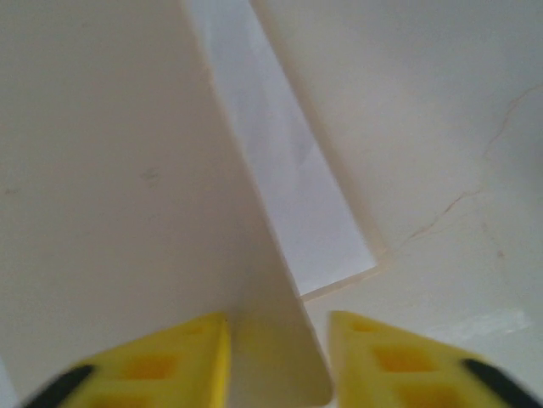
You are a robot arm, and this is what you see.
<question>Which is nearest the camera out of the plain white sheet at pixel 293,195 and the spot at pixel 349,324?</question>
<answer>the spot at pixel 349,324</answer>
<question>From the camera, how far is the spot at pixel 347,286?</question>
<answer>18.8 cm</answer>
<question>Report the depth value at the spot at pixel 423,235.</question>
<answer>17.8 cm</answer>
<question>How much distance separates the camera from the spot at pixel 260,150?</question>
<answer>19.4 cm</answer>
